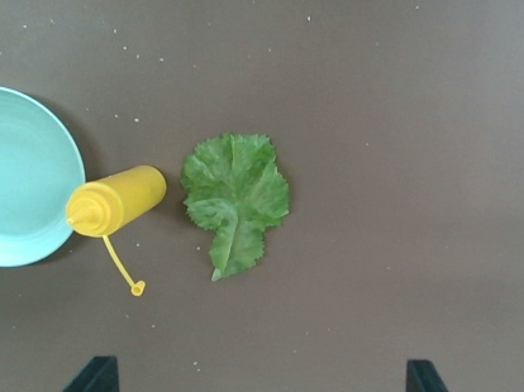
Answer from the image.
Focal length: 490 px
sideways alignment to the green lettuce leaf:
left by 5.2 centimetres
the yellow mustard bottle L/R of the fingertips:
left
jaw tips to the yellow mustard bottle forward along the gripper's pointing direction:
24.1 centimetres
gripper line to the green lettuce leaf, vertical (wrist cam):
up by 1.5 centimetres
